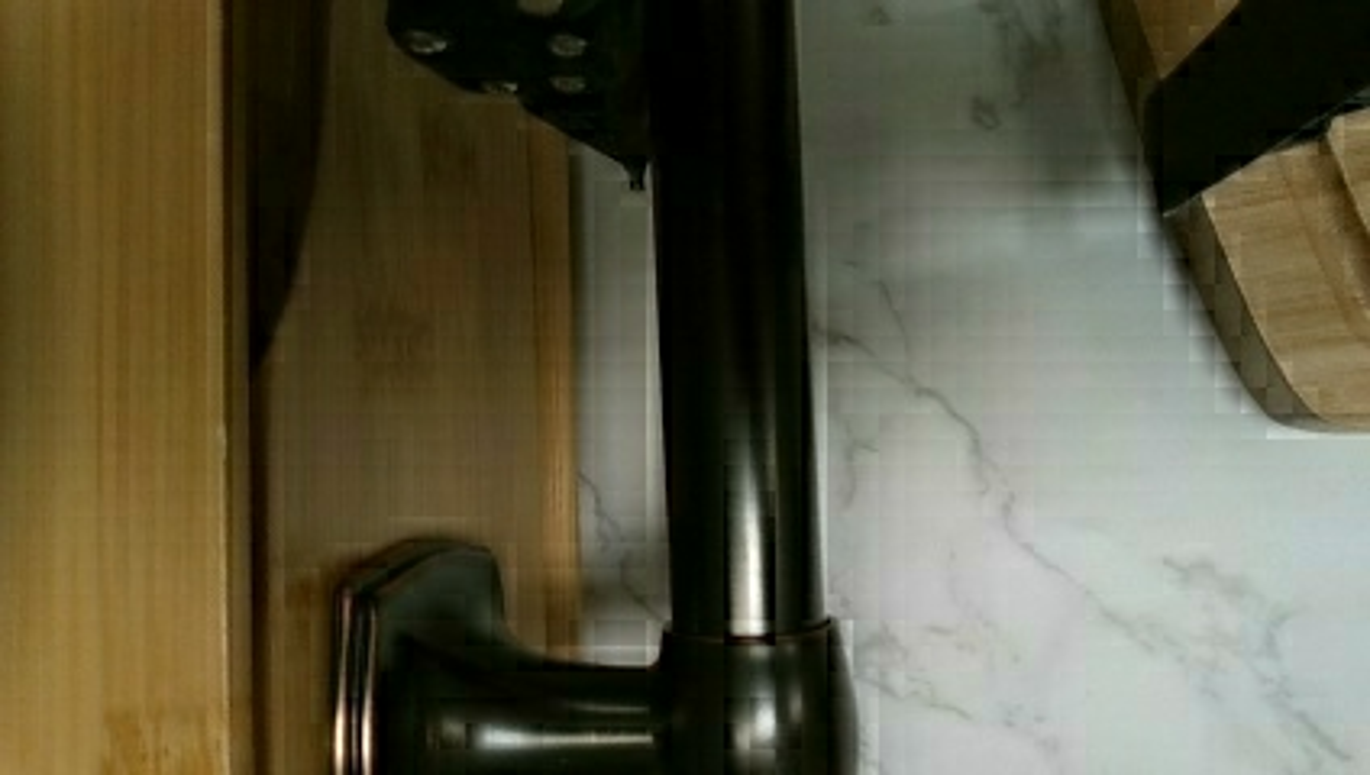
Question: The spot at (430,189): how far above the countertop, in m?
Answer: 0.076 m

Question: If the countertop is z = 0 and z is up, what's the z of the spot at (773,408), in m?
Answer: 0.092 m

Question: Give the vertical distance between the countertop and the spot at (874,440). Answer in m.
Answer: 0.000 m

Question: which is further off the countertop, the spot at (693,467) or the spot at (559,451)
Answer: the spot at (693,467)

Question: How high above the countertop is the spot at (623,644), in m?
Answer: 0.000 m

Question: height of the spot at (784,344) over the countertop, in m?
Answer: 0.091 m

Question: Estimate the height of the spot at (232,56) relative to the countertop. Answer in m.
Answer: 0.136 m

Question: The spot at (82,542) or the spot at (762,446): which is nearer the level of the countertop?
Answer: the spot at (762,446)

